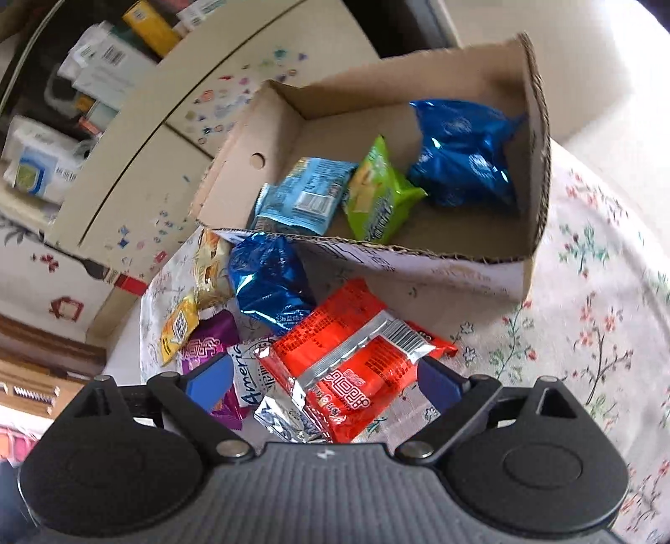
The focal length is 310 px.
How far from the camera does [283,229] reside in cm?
27.1

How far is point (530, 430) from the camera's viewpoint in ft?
0.177

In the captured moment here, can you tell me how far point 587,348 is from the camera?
13.8cm

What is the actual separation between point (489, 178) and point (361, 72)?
18.2 cm

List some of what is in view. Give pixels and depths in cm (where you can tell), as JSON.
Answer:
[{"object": "open cardboard box", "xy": [539, 176]}, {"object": "red packet", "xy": [352, 359], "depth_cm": 17.5}, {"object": "green packet", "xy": [377, 193], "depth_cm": 21.8}, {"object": "shiny blue packet", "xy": [460, 155], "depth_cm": 17.6}, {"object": "light blue packet", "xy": [306, 197], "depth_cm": 26.4}]

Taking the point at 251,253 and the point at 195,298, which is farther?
the point at 195,298

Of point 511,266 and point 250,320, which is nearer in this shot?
point 511,266

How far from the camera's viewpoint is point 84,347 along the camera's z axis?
3.778ft

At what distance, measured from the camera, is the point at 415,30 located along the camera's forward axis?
0.324 metres

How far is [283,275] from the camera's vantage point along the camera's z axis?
0.215 metres

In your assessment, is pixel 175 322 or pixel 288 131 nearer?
pixel 175 322

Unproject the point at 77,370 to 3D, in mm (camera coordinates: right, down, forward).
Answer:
(-1241, 426, 1146)

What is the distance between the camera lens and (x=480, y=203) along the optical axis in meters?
0.202

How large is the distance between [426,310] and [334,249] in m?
0.077

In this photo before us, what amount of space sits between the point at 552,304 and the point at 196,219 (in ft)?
1.005

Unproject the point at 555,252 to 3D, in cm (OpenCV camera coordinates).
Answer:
(15.5, -2.2, 16.7)

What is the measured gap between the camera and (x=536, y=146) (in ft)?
0.464

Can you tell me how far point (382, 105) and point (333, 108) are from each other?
0.064 meters
